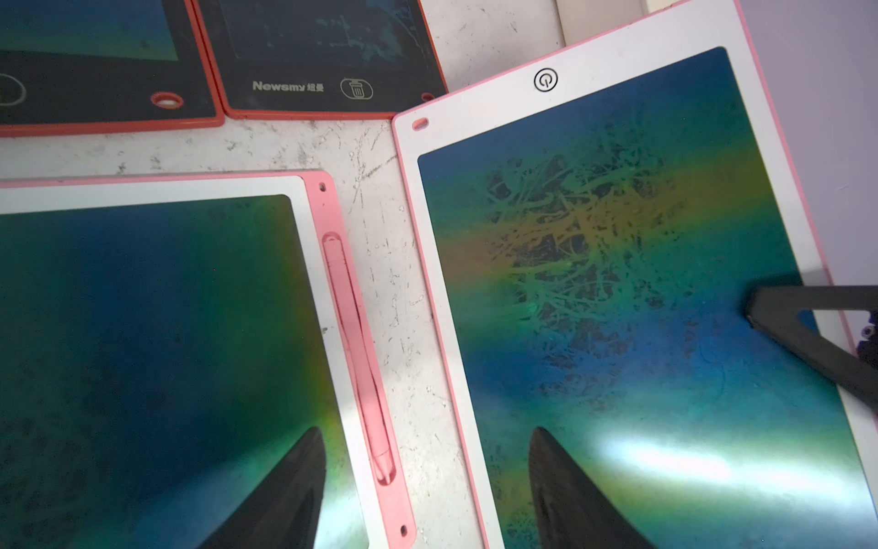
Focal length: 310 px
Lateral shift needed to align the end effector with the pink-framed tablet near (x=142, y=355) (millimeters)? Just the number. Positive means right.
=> -115
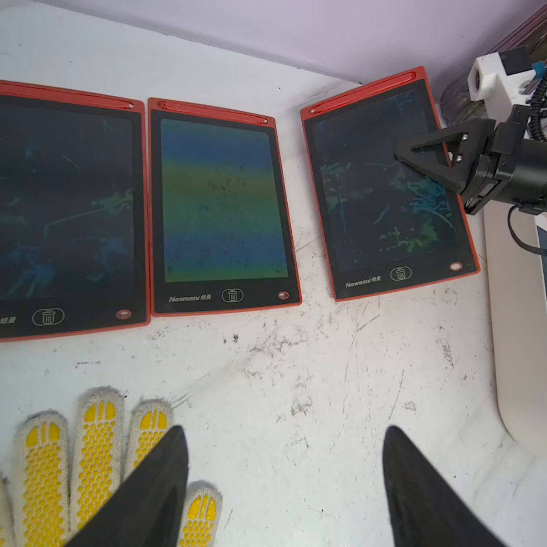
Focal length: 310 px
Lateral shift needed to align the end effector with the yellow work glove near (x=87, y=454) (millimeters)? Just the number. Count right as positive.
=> -146
